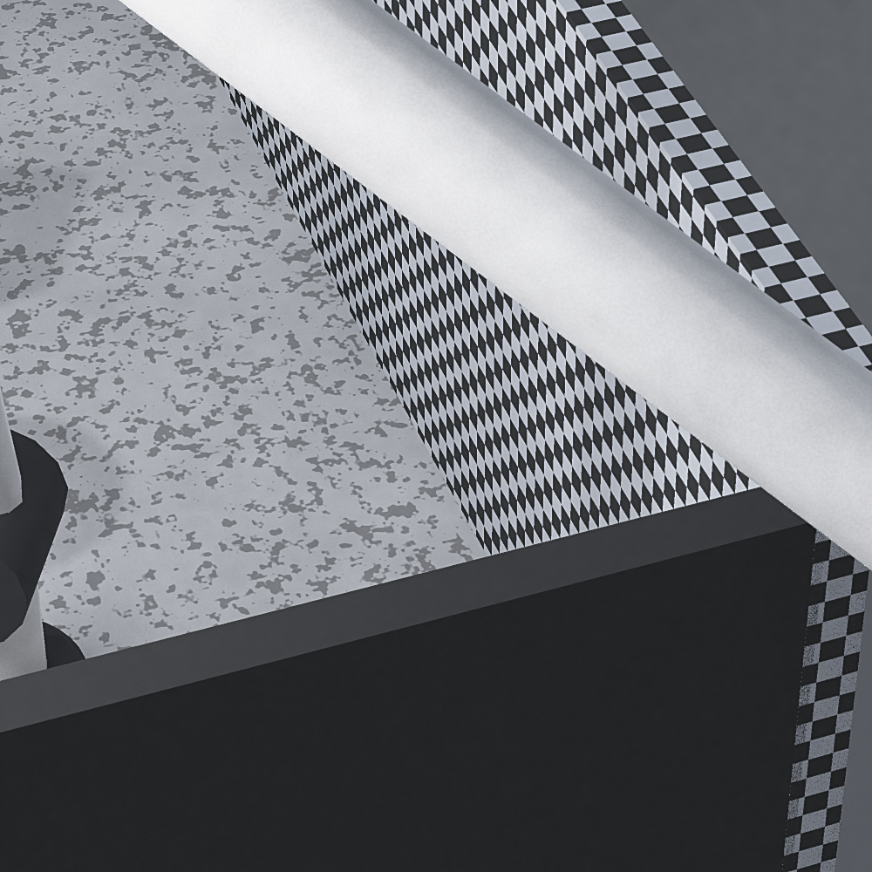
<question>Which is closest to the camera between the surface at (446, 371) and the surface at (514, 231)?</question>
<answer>surface at (514, 231)</answer>
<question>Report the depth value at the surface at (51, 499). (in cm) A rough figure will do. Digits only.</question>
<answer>121</answer>
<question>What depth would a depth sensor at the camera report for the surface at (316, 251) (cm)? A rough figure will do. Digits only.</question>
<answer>151</answer>
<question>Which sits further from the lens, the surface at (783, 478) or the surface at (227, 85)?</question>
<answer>surface at (227, 85)</answer>
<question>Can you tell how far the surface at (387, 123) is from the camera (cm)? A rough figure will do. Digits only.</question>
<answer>91</answer>
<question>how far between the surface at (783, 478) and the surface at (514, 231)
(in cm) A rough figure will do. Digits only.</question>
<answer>10</answer>
